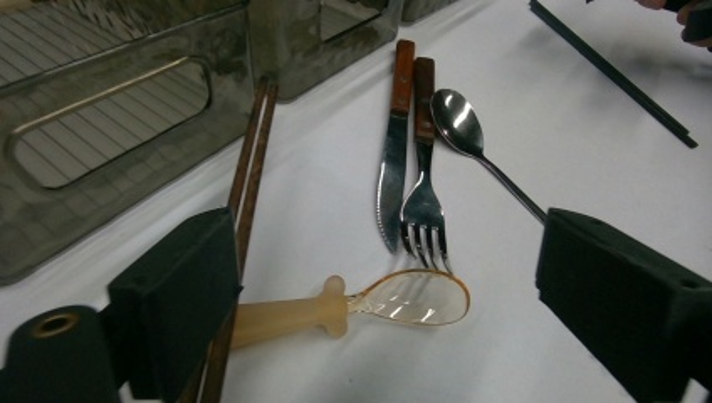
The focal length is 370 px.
Prompt: Checking: how far is the wooden-handled knife at <395, 168> from my camera right now?
A) 10.7 centimetres
B) 5.2 centimetres
C) 44.0 centimetres
D) 21.7 centimetres
Response: D

Prompt: What is the depth value of the amber plastic spoon at <370, 303>?
A) 25.4 centimetres
B) 15.6 centimetres
C) 67.3 centimetres
D) 41.3 centimetres
Response: B

Prompt: Is point <146, 348> located more distant from the camera compared to the matching fork at <420, 187>?
A) Yes
B) No
Response: B

Prompt: From where this photo was taken, how far away is point <657, 225>?
A) 38.0 centimetres
B) 115.9 centimetres
C) 21.7 centimetres
D) 66.3 centimetres
Response: C

Prompt: What's the distance to point <125, 47> from the camera position?
A) 147.8 centimetres
B) 67.4 centimetres
C) 30.7 centimetres
D) 14.0 centimetres
Response: D

Prompt: The metal spoon at <457, 126> and point <657, 225>: distance?
A) 13.3 centimetres
B) 8.0 centimetres
C) 22.0 centimetres
Response: A

Prompt: point <422, 333> or the metal spoon at <457, 126> nearer to camera
A) the metal spoon at <457, 126>
B) point <422, 333>
Response: B

Prompt: Kindly provide the distance between the wooden-handled knife at <395, 168> and the amber plastic spoon at <370, 303>.
A) 17.8 centimetres
B) 8.9 centimetres
Response: B

